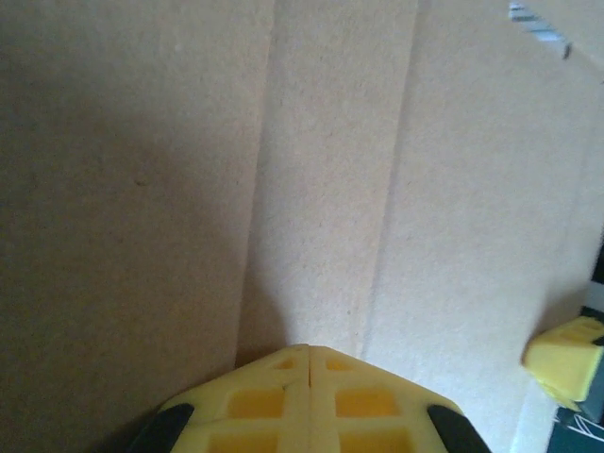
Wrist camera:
**How far from the spot at pixel column 176, row 319 is the spot at pixel column 114, row 142?
A) 3.7 centimeters B) 6.9 centimeters C) 12.8 centimeters**
A

**Is the spot at pixel column 344, row 128 less than 4 centimeters away from where the picture was taken?
A) No B) Yes**
A

**How far is the spot at pixel column 150, row 90 from me, looking through this camera?
A) 13.2 centimeters B) 6.7 centimeters**
B

**For this image, determine the depth of the spot at pixel column 114, row 142.
A) 6.6 centimeters B) 12.4 centimeters C) 3.5 centimeters**
A

**From where the camera sits, does the spot at pixel column 433, row 302 lie nearer than the spot at pixel column 255, row 44?
A) Yes B) No**
B

**How far is the spot at pixel column 176, row 319 from where the picture was taken?
A) 3.8 centimeters B) 7.7 centimeters**
B

**Give me the range from the camera to the spot at pixel column 289, row 44.
A) 8.0 centimeters B) 14.9 centimeters C) 27.8 centimeters**
A

**Next, the distance between the spot at pixel column 289, row 44 and the spot at pixel column 255, row 44.
A) 1.9 centimeters B) 0.9 centimeters**
B

